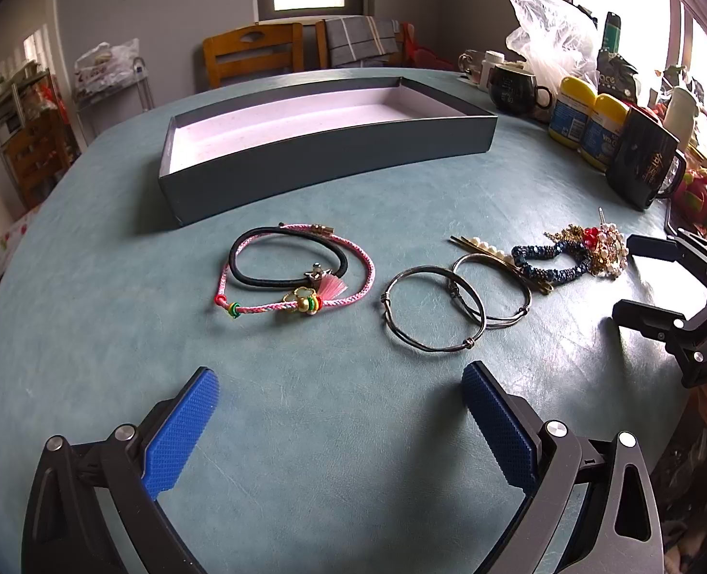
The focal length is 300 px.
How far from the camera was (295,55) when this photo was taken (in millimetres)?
934

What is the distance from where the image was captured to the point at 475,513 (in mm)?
79

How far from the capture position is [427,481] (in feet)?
0.293

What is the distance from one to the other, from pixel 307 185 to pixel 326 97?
0.612 feet

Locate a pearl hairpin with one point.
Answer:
[486,249]

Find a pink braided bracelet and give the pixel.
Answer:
[342,300]

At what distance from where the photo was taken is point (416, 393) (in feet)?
0.368

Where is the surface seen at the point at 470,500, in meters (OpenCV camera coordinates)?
(0.044, 0.079, 0.083)

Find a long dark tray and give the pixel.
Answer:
[332, 158]

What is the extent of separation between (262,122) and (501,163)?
263 millimetres

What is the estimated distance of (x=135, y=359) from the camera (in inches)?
4.51

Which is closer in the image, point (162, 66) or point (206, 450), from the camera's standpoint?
point (206, 450)

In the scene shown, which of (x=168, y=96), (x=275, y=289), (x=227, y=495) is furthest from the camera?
(x=168, y=96)

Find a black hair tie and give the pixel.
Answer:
[265, 283]

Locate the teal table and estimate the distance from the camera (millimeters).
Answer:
[294,449], 97 millimeters

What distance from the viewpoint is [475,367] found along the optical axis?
0.104 metres

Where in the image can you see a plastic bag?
(549, 20)

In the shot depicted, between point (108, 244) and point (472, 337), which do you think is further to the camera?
point (108, 244)

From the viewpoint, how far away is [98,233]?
178 mm

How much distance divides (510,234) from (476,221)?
0.025 m

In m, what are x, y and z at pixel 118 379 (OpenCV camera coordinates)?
(-0.115, 0.046, 0.106)

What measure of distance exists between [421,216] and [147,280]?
0.579 feet

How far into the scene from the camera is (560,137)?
316 mm
